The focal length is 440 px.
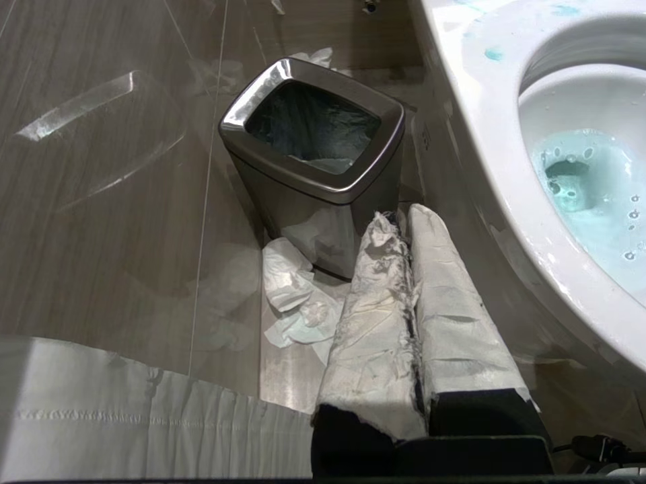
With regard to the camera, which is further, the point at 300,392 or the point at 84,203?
the point at 300,392

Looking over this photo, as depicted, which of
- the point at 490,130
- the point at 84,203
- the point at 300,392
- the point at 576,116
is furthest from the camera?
the point at 300,392

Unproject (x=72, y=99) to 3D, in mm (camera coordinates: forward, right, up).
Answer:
(313, -169, 97)

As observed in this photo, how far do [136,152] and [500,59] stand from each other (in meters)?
0.371

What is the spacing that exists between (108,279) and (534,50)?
0.462 meters

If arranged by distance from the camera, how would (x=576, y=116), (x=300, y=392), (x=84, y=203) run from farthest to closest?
(x=300, y=392)
(x=576, y=116)
(x=84, y=203)

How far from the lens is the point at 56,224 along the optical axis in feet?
0.937

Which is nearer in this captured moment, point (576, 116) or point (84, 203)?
point (84, 203)

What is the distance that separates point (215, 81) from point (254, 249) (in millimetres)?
278

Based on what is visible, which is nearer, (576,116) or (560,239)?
(560,239)

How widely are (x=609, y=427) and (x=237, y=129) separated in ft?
2.305

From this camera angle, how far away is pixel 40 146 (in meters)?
0.278

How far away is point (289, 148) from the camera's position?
715 mm

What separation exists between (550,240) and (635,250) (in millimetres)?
247

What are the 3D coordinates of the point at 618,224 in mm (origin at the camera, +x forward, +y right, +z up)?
(529, 381, 23)

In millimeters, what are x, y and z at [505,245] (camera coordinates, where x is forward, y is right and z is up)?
(376, 163, -2)

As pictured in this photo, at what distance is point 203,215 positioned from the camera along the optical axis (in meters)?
0.548

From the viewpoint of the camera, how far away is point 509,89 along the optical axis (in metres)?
0.429

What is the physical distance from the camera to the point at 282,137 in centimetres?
69.7

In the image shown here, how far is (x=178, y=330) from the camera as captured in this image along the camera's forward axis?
446 millimetres

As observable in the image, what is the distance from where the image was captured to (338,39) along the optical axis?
0.976m

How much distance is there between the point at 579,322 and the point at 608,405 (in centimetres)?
44.2

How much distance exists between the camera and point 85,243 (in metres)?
0.312
